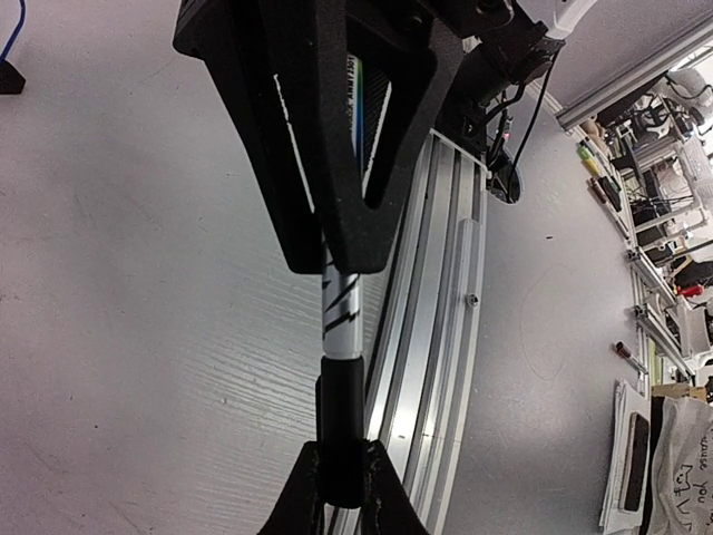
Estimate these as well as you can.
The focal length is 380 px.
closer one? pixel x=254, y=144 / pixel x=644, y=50 Pixel x=254, y=144
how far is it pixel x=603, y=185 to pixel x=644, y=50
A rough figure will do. 297 millimeters
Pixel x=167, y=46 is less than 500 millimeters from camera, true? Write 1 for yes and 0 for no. 1
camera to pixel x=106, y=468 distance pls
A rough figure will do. 165 millimeters
